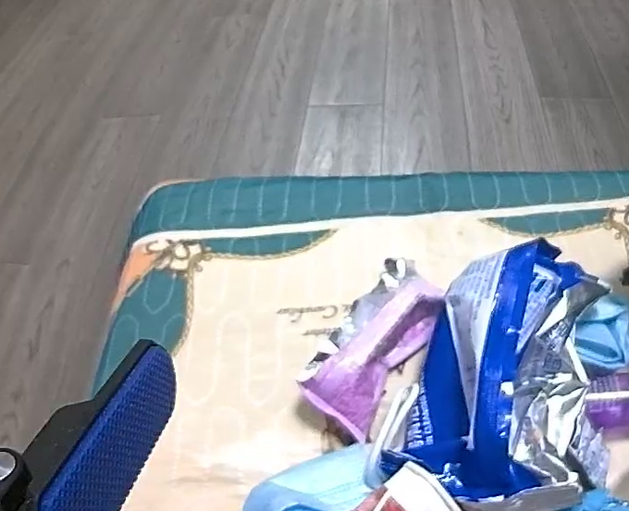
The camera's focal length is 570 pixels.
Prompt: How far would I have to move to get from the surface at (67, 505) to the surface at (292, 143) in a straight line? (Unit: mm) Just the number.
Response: 745

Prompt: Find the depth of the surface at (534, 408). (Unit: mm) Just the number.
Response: 242

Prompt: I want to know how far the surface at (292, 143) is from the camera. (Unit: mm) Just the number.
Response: 794

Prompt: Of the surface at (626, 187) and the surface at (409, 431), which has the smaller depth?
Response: surface at (409, 431)

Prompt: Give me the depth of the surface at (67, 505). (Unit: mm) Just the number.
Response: 75

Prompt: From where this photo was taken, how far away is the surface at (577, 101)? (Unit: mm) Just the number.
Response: 772

